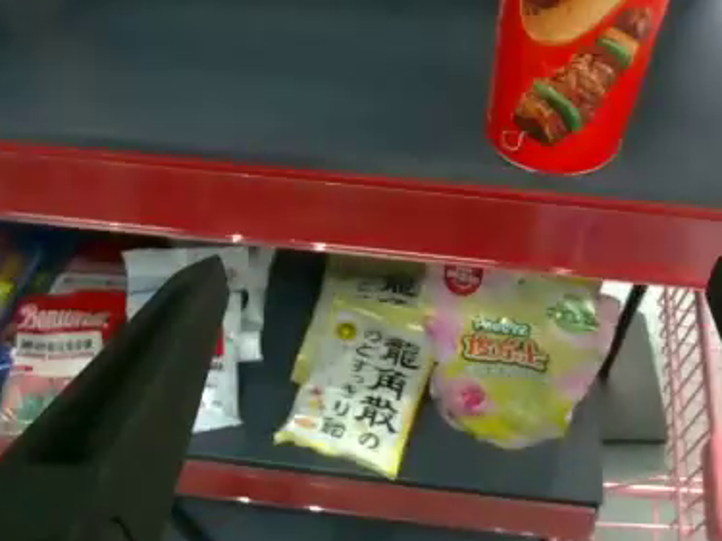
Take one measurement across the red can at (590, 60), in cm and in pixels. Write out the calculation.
Real size ≈ 5.9 cm
Edges: (498, 50), (645, 67)
Size in pixels = √((645 - 498)² + (67 - 50)²) = 148 px
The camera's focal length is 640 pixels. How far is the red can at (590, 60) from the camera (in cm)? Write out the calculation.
Distance from the camera = focal length · real size / size in pixels = 640 · 5.9 / 148 = 25.5 cm
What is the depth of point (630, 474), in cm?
113.2
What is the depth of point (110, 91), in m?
0.33
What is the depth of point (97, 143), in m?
0.31
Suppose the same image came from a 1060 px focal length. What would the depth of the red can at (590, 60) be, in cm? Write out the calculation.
Distance from the camera = focal length · real size / size in pixels = 1060 · 5.9 / 148 = 42.3 cm
